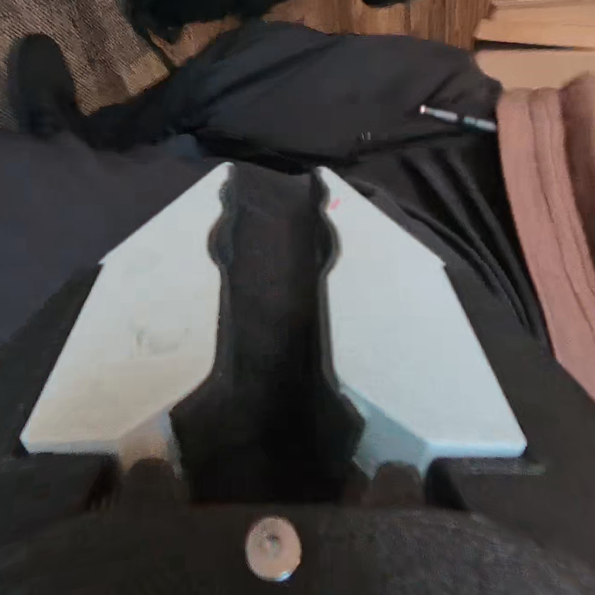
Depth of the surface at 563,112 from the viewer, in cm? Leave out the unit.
22.0
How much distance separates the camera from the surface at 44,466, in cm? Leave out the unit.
6.5
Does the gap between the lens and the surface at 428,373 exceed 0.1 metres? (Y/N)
N
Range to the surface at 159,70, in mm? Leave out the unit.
1002
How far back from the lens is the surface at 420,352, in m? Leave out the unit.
0.080
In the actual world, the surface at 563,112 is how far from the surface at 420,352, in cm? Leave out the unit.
20.2
